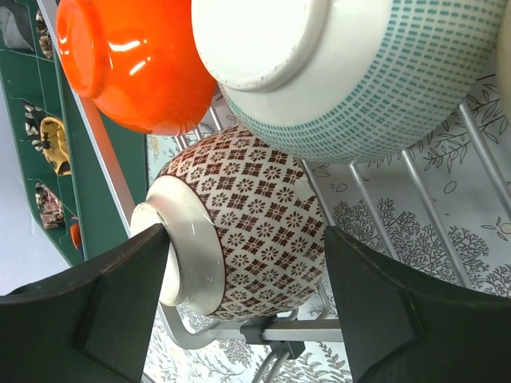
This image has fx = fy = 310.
Set the gripper width for the brown patterned bowl at pixel [233, 199]: how wide is it? -> ~0.072 metres
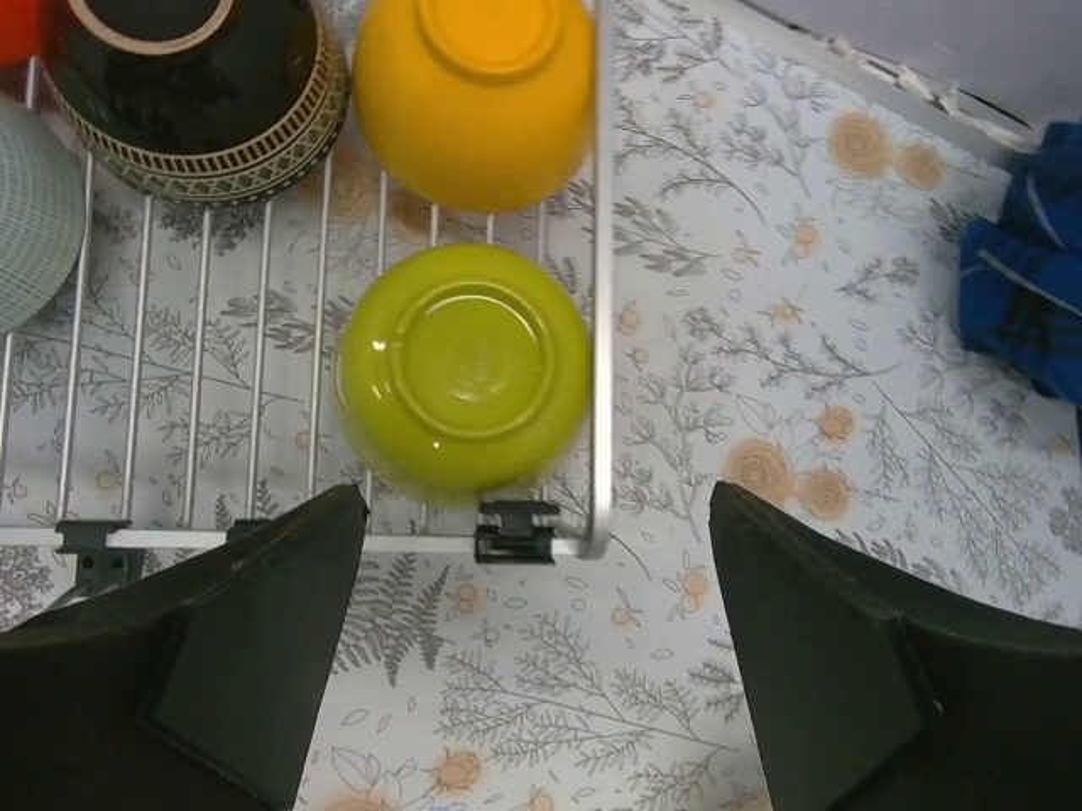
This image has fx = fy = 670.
Set the gripper width for the lime bowl at pixel [464, 350]: how wide is it? -> ~0.093 metres
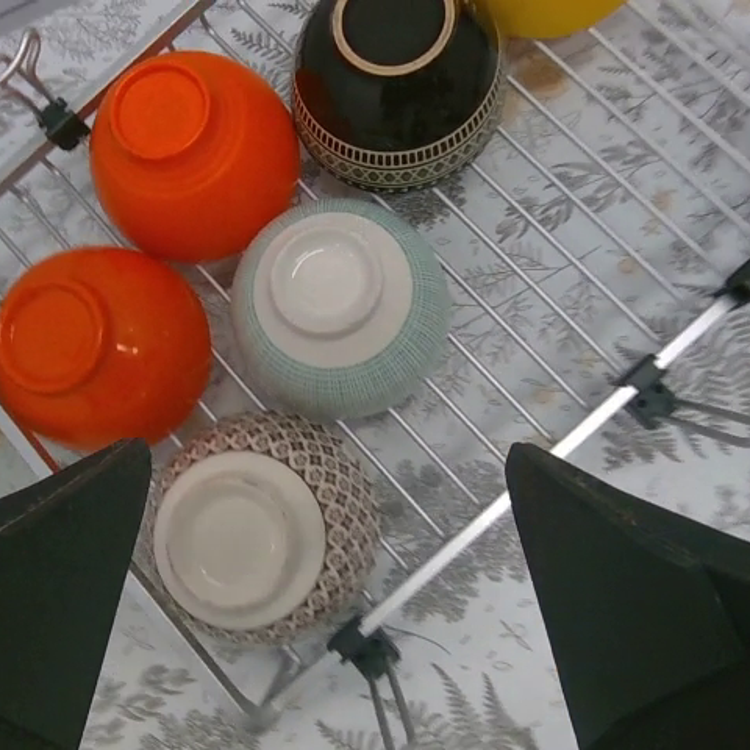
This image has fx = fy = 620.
Set the gripper width for the brown-patterned bowl at pixel [263, 519]: how wide is it? -> ~0.102 metres
